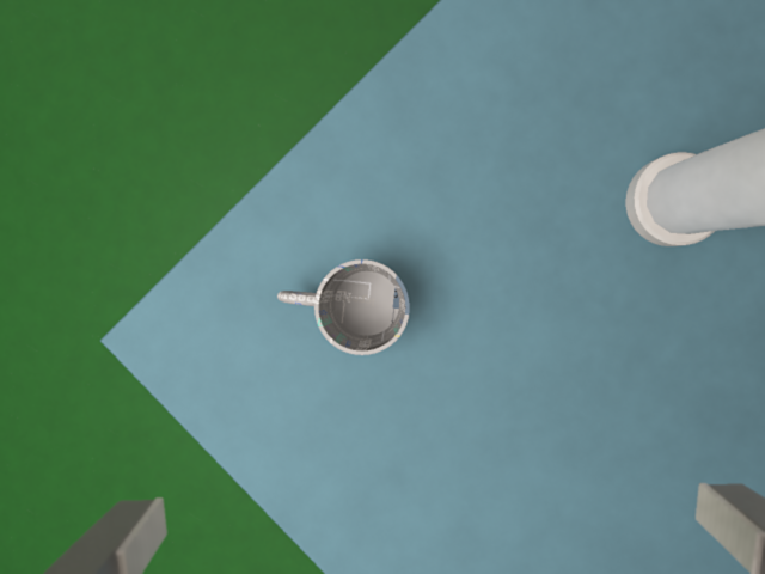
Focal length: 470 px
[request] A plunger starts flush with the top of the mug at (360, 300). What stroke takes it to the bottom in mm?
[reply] roughly 72 mm
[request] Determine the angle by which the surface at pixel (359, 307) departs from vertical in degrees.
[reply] roughly 90 degrees
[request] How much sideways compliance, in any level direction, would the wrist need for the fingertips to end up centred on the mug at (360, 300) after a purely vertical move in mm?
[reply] roughly 43 mm
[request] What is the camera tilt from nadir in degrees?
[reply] roughly 2 degrees
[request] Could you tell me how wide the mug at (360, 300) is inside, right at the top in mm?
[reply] roughly 76 mm
